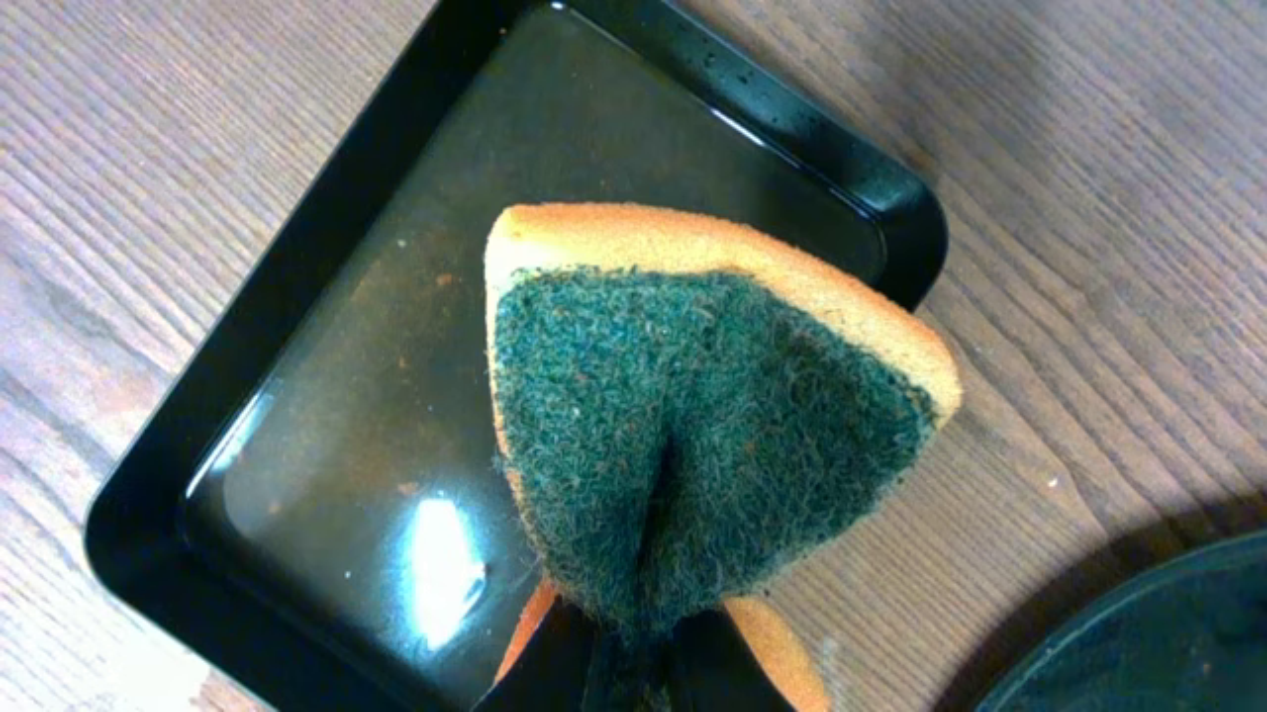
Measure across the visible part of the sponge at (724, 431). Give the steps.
True size ≈ 4.3 cm
Edge pixels: (719, 220), (729, 596)
Size in the image = √((729 - 719)² + (596 - 220)²) = 376 px
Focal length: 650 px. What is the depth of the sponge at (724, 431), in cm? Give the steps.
Depth = focal length × true size / size in the image = 650 × 4.3 / 376 = 7.4 cm
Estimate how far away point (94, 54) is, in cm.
25.8
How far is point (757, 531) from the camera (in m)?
0.07
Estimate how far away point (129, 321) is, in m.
0.26
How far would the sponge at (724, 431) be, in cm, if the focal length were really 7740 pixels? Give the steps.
Depth = focal length × true size / size in the image = 7740 × 4.3 / 376 = 88.5 cm
